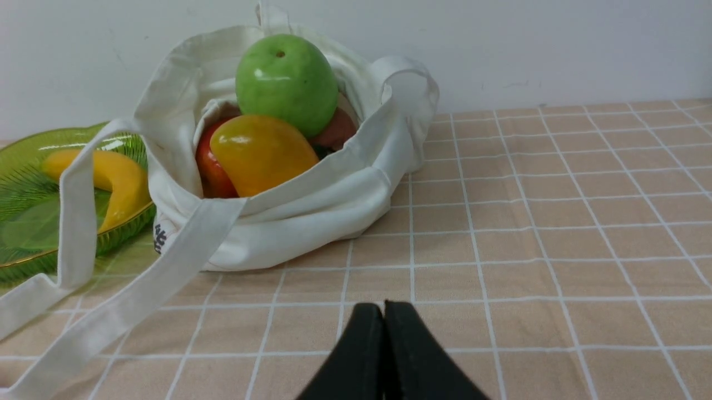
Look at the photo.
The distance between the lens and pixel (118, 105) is sixty centimetres.
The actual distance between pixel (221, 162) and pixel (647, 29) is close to forty-five centimetres.
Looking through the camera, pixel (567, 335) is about thirty-one centimetres away.
